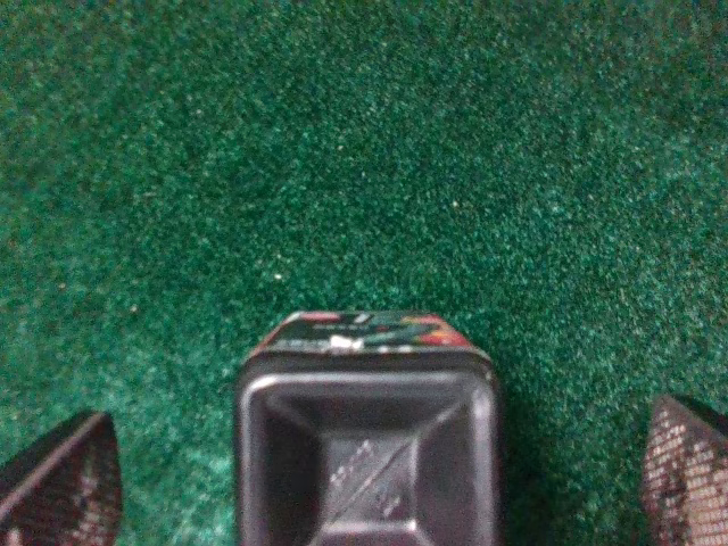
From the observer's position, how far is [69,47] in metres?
0.172

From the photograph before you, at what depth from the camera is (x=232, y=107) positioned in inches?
6.79

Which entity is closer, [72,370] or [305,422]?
[305,422]

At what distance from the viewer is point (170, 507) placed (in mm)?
176

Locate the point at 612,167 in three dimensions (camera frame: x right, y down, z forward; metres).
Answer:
(0.064, -0.028, 0.175)

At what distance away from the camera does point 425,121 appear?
17.3 cm

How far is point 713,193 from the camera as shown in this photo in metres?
0.176

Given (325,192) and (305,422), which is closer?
(305,422)

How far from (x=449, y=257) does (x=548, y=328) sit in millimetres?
31

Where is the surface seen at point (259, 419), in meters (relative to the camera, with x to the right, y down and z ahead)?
(-0.014, 0.020, 0.096)

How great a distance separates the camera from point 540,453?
17.7cm

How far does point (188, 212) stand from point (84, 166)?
0.091 feet

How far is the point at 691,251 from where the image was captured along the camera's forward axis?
0.577 ft

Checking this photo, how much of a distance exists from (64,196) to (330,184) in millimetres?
66

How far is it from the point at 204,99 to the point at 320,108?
0.029 m

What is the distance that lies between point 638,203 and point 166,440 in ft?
0.440

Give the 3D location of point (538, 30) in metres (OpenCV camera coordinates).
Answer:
(0.044, -0.062, 0.173)

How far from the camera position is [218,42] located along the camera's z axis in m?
0.172

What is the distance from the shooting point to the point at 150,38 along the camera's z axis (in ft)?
0.563

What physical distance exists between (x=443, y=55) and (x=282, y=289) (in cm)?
7.1

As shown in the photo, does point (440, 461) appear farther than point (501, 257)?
No
